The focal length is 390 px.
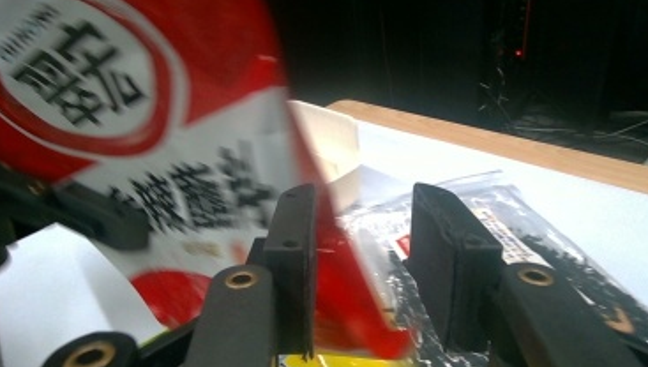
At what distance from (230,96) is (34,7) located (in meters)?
0.070

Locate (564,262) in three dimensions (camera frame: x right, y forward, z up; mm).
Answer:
(180, 282, -59)

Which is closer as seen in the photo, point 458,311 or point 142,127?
point 458,311

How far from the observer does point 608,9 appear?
4.608 ft

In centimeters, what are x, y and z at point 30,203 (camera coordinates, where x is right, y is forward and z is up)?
(-13.0, 17.1, -0.9)

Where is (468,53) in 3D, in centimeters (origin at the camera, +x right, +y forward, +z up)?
(59.9, 157.3, 53.6)

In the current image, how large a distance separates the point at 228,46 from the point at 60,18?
58 mm

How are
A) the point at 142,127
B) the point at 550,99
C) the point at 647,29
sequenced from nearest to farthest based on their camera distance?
1. the point at 142,127
2. the point at 647,29
3. the point at 550,99

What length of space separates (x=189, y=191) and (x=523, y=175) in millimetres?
383

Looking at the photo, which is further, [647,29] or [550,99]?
[550,99]

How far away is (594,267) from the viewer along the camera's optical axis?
276mm

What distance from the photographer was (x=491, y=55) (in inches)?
66.65

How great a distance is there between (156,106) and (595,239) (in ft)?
1.175

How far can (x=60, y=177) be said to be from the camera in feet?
0.551

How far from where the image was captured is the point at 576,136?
66.36 inches

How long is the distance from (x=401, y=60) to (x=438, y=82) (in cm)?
19.4

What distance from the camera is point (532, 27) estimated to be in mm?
1763

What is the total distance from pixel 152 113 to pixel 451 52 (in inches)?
64.72

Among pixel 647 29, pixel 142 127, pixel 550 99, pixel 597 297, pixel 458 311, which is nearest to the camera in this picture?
pixel 458 311

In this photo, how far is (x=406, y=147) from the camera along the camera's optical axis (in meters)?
0.518

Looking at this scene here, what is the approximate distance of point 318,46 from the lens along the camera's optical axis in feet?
4.699

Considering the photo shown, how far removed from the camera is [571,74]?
1635mm

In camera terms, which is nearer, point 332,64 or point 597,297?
point 597,297
